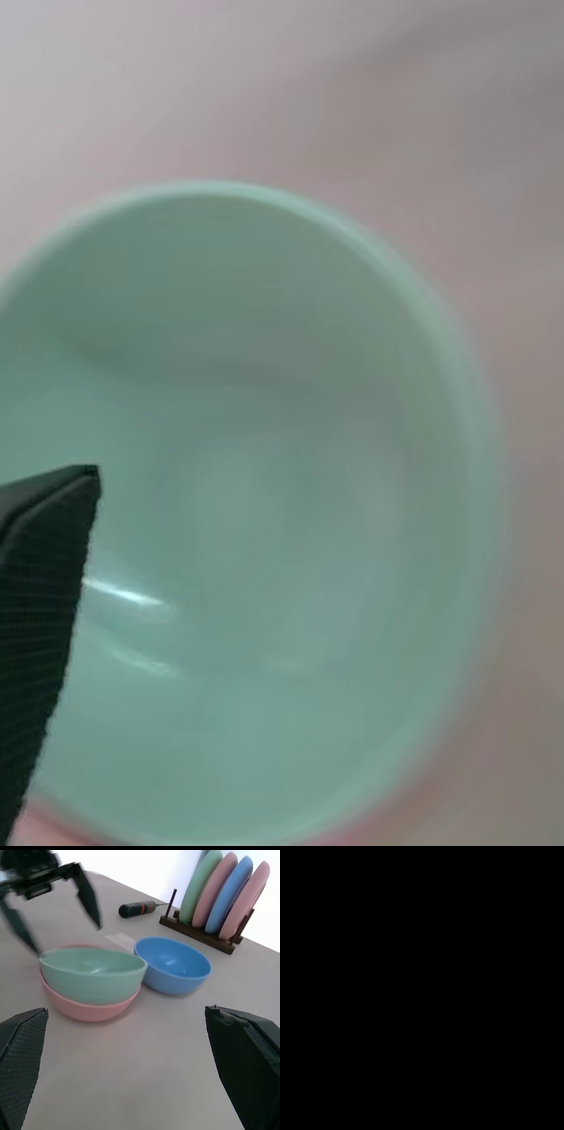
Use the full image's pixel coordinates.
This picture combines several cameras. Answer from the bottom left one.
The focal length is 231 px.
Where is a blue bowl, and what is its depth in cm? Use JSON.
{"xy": [174, 965], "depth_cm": 43.1}
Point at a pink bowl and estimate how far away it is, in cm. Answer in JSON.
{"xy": [89, 1008], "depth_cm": 26.5}
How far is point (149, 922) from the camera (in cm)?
64.6
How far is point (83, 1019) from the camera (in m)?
0.28
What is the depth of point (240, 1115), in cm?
7.3
